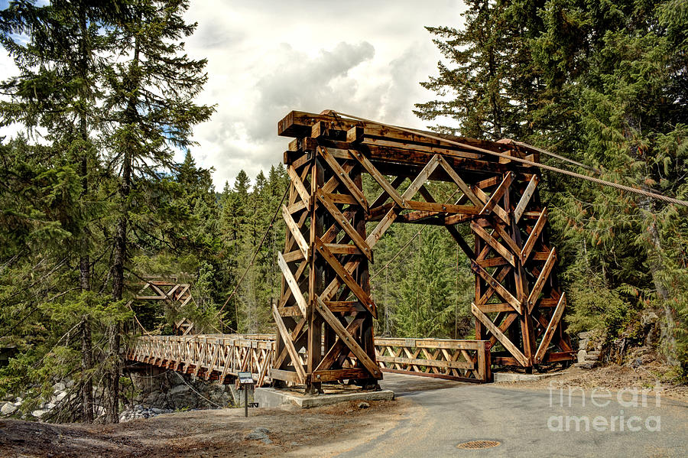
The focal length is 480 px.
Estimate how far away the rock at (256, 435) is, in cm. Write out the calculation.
Endpoints: (245, 437), (270, 437)
Physical size ≈ 29.1 cm
Size in pixels = 270 - 245 = 25 px
Depth = focal length * physical size / size in pixels = 480 * 29.1 / 25 = 558.7 cm
